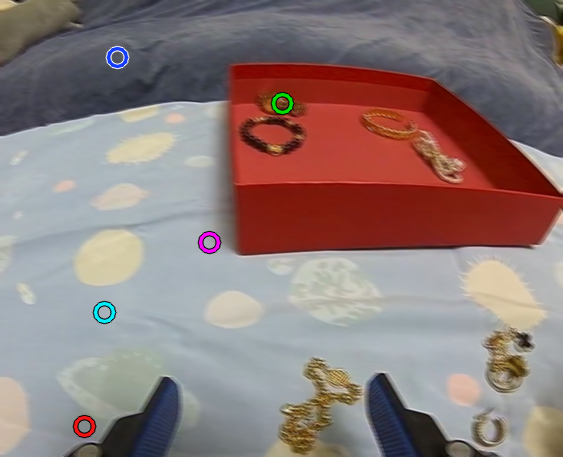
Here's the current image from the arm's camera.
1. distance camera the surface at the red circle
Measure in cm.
11.7 cm
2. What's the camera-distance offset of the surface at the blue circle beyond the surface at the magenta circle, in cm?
47.7 cm
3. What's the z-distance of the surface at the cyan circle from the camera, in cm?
16.4 cm
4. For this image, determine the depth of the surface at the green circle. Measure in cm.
34.6 cm
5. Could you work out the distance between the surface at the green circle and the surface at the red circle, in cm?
32.5 cm
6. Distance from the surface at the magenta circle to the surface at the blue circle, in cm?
71.8 cm
